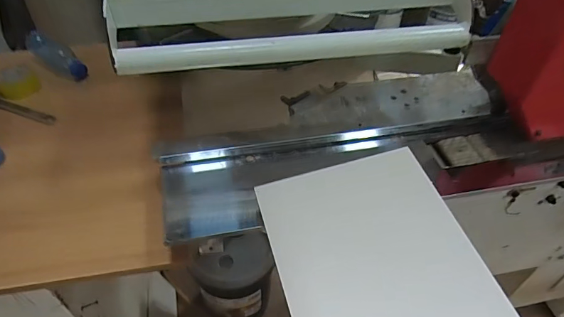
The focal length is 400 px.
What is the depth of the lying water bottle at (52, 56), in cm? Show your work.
Edge pixels: (25, 39), (88, 75)
True span ≈ 18.9 cm
Apparent span = sqrt((88 - 25)^2 + (75 - 39)^2) = 73 px
Depth = focal length * true span / apparent span = 400 * 18.9 / 73 = 103.6 cm
